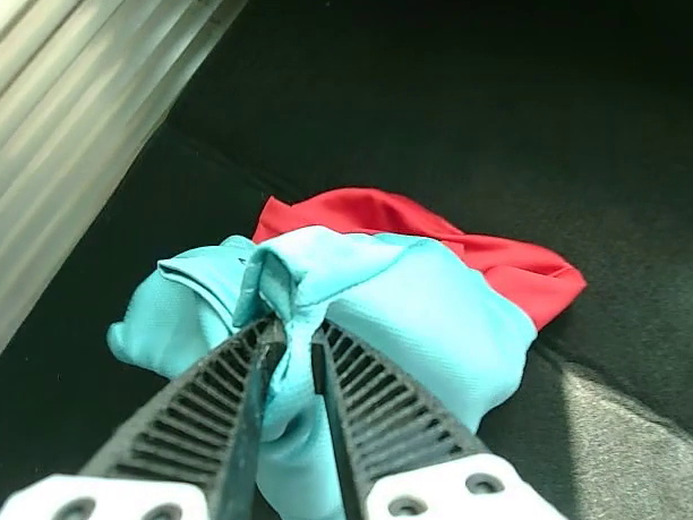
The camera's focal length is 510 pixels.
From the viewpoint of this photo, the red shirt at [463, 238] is 0.298 m away.
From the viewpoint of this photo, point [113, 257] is 0.384 m away.
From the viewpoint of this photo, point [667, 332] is 0.283 m away.
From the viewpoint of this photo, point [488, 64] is 0.355 m away.
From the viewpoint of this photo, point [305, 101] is 0.383 m away.
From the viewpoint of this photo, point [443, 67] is 0.364 m away.
